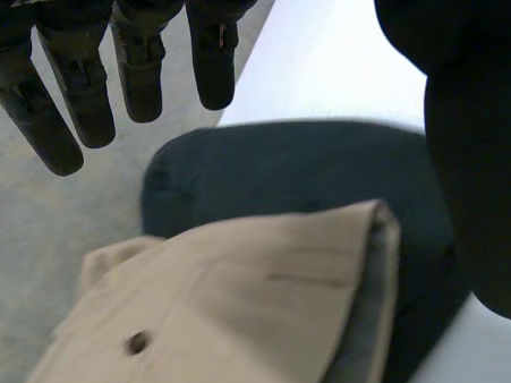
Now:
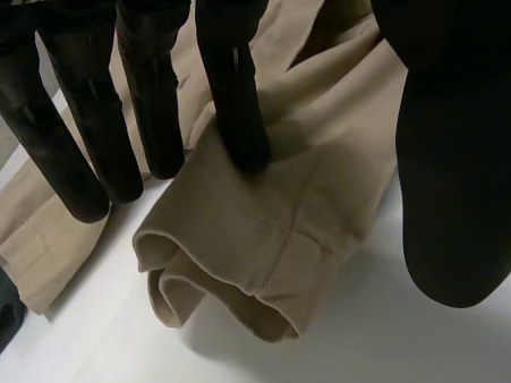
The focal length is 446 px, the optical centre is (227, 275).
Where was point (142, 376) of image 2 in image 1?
out of view
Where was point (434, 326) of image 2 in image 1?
out of view
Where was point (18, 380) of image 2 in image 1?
out of view
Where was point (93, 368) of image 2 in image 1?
out of view
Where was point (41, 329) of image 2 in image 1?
out of view
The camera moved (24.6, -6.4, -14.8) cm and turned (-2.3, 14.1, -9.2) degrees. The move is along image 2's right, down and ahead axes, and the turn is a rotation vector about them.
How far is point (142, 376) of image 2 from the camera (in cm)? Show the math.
In image 1: out of view, so can't triangulate
Estimated depth: about 22.6 cm
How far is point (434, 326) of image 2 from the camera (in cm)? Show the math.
In image 1: out of view, so can't triangulate
Estimated depth: about 15.9 cm
